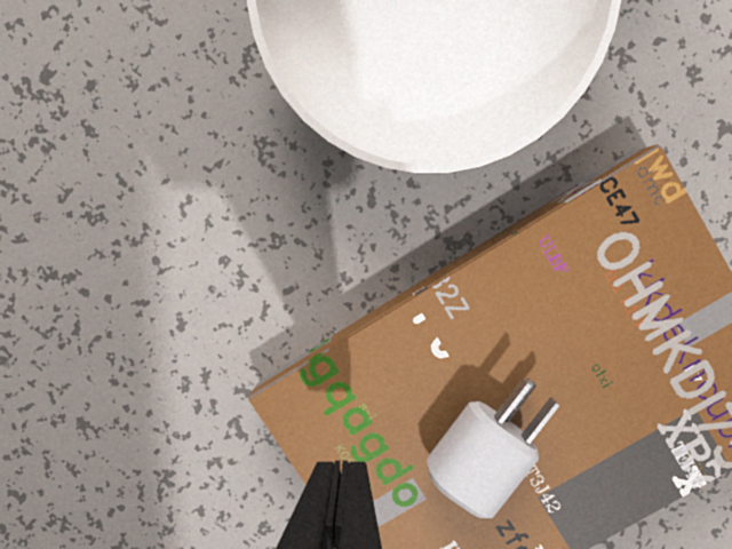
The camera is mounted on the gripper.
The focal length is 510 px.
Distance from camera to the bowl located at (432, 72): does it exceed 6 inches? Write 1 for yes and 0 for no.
1
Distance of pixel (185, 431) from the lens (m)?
0.232 meters
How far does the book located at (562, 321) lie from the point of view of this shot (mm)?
201 millimeters
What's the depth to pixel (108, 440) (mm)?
233 millimeters
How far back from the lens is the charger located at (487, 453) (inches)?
7.1 inches
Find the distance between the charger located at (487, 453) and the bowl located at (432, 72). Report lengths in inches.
5.9 inches
